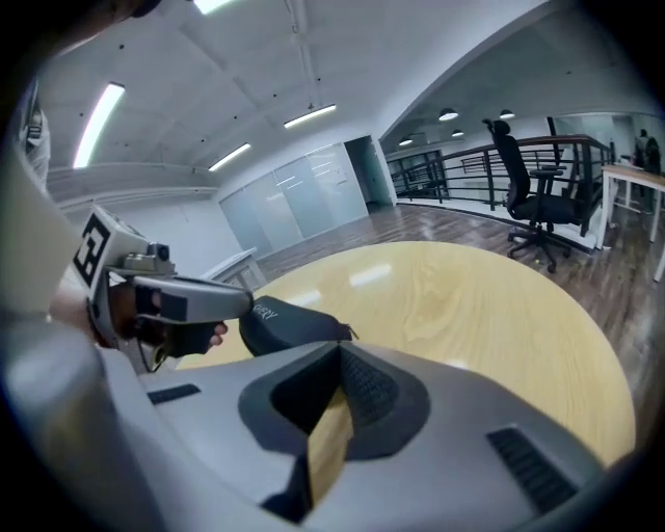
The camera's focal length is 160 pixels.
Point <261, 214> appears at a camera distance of 4.5 meters.
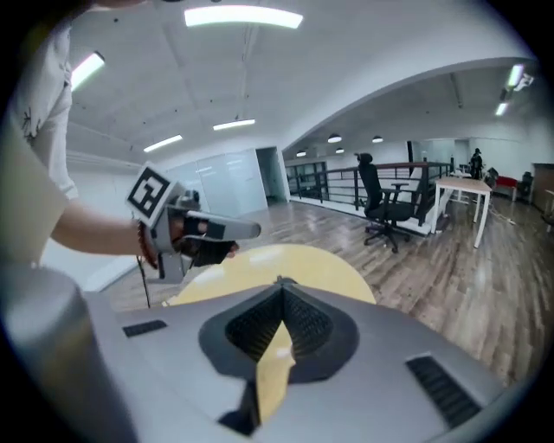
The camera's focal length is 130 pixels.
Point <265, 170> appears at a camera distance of 5.9 meters.
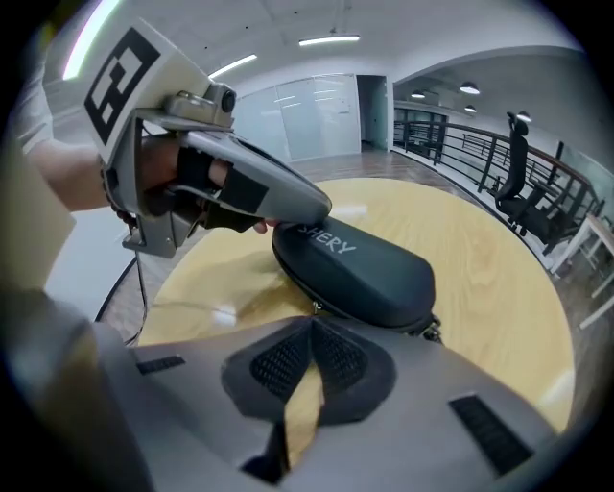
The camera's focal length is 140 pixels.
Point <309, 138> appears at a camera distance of 3.7 meters.
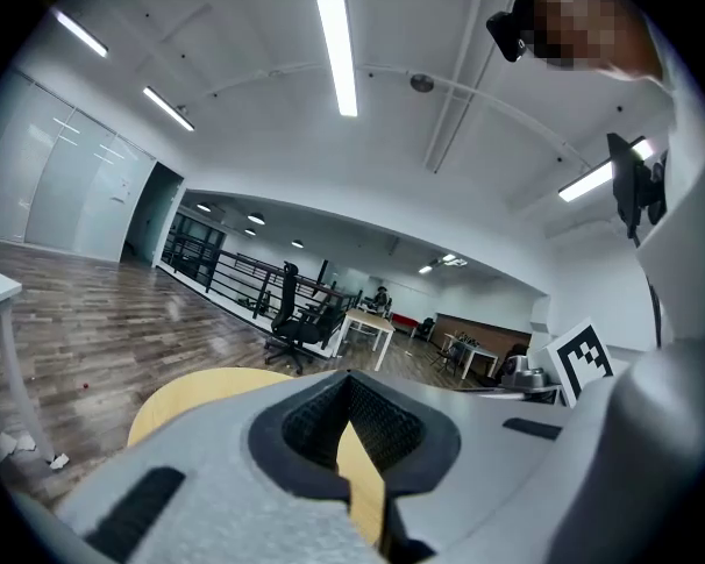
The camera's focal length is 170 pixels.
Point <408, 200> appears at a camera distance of 2.5 meters.
